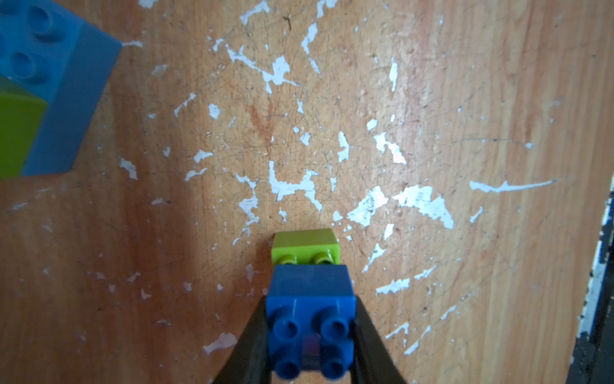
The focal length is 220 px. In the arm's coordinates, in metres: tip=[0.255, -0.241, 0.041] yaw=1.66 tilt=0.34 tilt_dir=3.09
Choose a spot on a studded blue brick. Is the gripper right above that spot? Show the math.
Studded blue brick: at (310, 289)
Spot straight below the gripper: (310, 307)
Offset right in the picture: about 0.000 m
Offset up in the picture: about 0.017 m
Picture right, in the arm's axes = (cos(yaw), sin(yaw)) = (cos(1.66), sin(1.66)) = (-0.089, 0.996)
Picture up, in the arm's axes = (-sin(yaw), cos(yaw)) = (-0.996, -0.089)
Move = offset right * picture right + offset up * picture up = 0.000 * (-0.089, 0.996) + 0.017 * (-0.996, -0.089) = (-0.017, -0.002) m
New position = tip + move = (0.255, -0.241) + (-0.017, -0.002) = (0.238, -0.243) m
Length of the move = sqrt((-0.017)^2 + (-0.002)^2) = 0.017 m
Lined up (within 0.02 m)? 0.017 < 0.02, so yes
